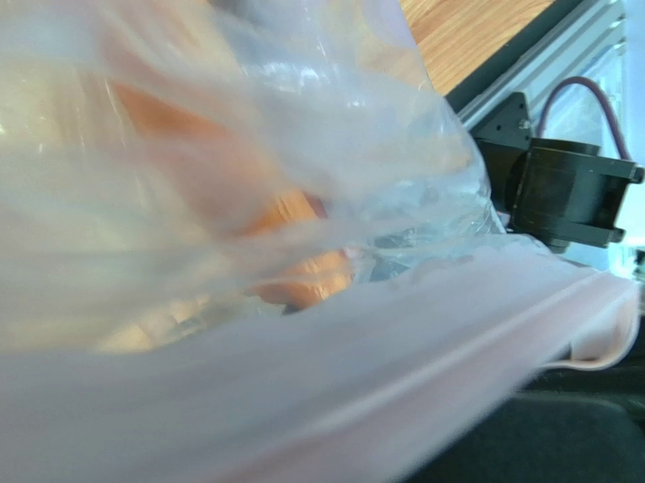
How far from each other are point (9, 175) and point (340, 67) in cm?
22.6

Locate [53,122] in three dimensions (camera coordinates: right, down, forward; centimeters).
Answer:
(-14.4, -6.4, 23.2)

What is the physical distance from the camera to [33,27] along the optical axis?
0.733 ft

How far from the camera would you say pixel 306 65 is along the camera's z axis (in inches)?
12.30

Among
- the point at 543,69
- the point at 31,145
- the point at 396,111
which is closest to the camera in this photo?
the point at 31,145

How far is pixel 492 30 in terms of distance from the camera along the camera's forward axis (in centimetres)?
41.5

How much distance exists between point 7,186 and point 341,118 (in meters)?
0.218

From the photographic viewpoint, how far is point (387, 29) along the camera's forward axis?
13.64 inches

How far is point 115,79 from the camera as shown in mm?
246

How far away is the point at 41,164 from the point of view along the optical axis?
229mm

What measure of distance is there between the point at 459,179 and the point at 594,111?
29.6 centimetres

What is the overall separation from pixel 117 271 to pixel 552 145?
326 mm

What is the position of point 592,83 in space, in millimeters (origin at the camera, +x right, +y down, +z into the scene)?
(252, -147, 402)

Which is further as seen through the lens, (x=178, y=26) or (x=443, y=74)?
(x=443, y=74)

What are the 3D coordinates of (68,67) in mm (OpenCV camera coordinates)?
(-136, -93, 233)

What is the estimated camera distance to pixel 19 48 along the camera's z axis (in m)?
0.221

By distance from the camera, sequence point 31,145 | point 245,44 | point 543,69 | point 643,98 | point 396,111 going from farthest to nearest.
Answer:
point 643,98
point 543,69
point 396,111
point 245,44
point 31,145

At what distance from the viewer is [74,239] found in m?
0.236

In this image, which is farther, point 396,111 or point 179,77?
point 396,111

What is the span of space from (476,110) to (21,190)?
39.3 cm

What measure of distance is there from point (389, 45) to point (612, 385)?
1.012 feet

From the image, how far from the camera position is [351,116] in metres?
0.339
